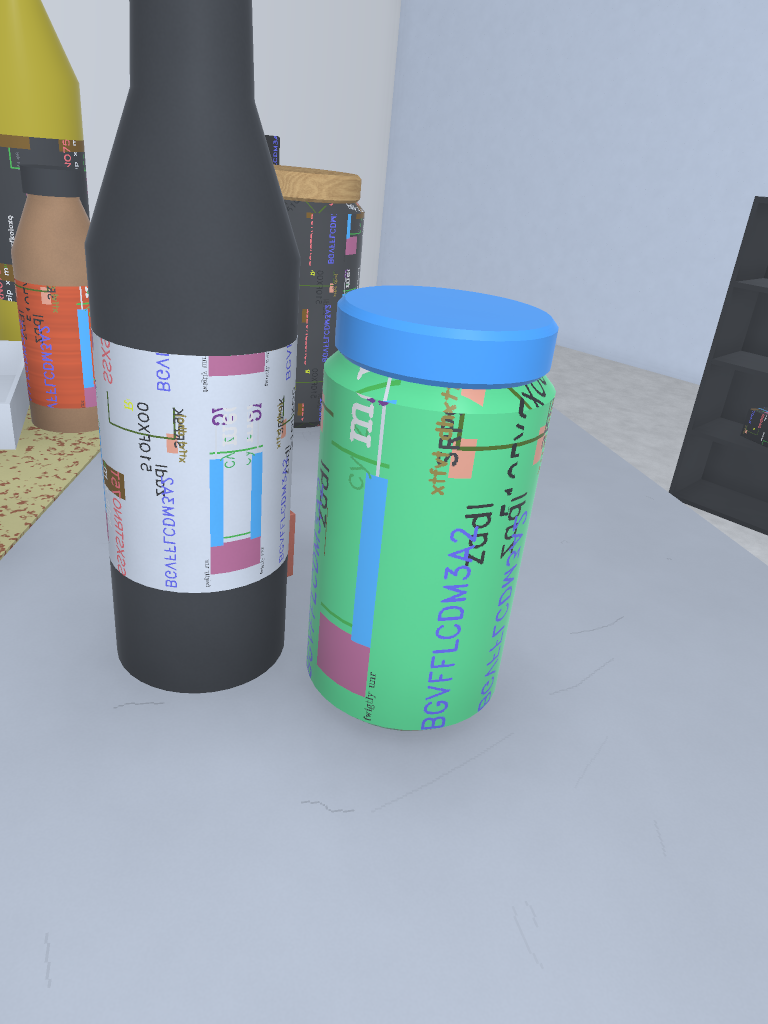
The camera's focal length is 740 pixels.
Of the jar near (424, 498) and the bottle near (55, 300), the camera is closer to the jar.
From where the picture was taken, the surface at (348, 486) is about 20.7 cm away.
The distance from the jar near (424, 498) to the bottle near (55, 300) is 29.8 cm.
